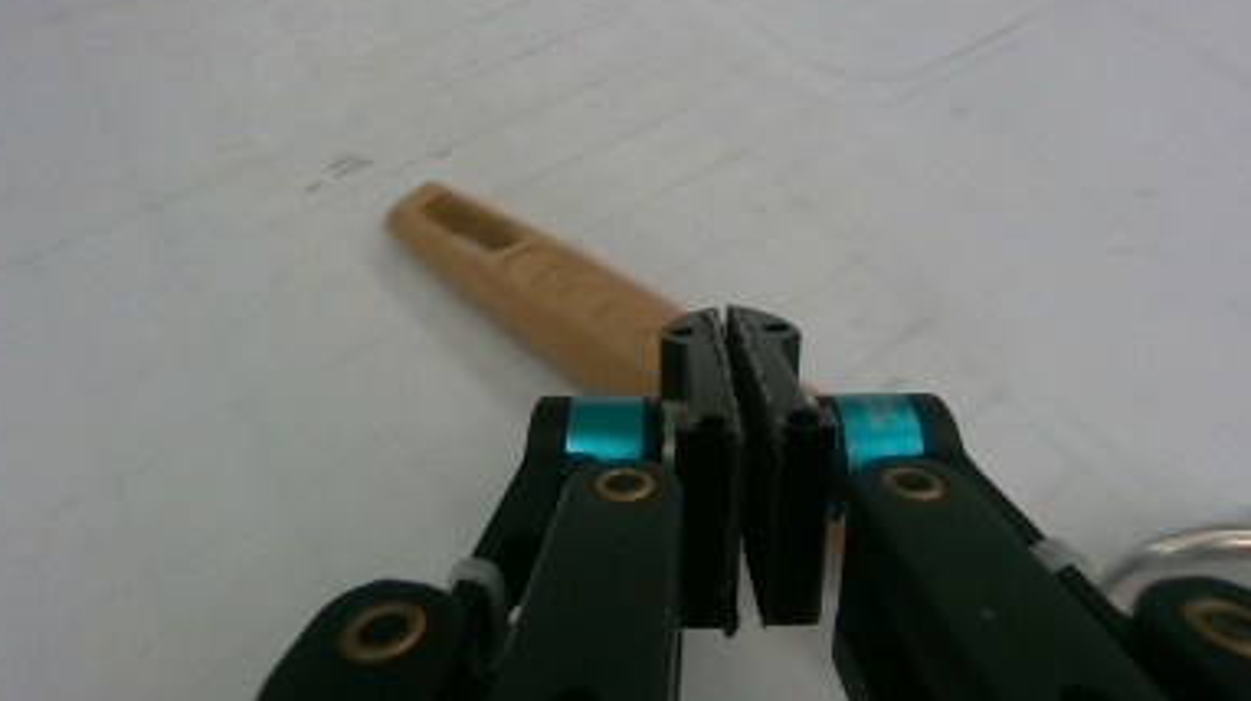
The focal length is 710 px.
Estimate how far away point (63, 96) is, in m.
0.170
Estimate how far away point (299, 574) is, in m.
0.116
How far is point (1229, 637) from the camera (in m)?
0.052
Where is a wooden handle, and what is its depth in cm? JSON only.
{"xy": [584, 316], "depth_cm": 11.5}
